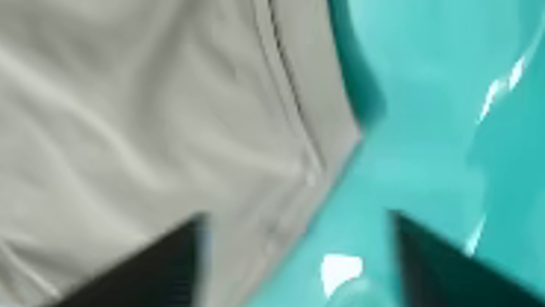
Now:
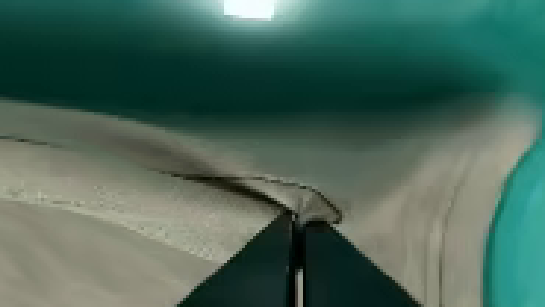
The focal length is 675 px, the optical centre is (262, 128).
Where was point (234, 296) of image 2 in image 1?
on the gripper
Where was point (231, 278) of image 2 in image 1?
on the gripper
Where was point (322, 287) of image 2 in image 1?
on the gripper
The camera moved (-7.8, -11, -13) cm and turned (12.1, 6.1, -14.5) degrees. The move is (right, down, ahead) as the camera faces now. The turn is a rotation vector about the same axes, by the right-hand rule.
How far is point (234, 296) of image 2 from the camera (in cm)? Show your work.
Match in image 1: it moves with the camera, so can't triangulate
Estimated depth ≈ 11.7 cm
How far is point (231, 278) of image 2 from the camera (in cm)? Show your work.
Match in image 1: it moves with the camera, so can't triangulate
Estimated depth ≈ 12.5 cm
